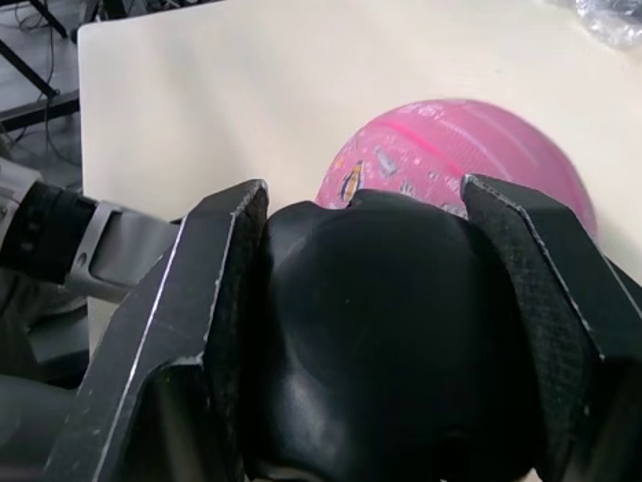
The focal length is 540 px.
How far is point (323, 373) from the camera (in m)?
0.06
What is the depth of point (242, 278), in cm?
7.5
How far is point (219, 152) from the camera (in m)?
0.55
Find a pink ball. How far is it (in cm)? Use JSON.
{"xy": [417, 150], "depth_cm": 30.1}
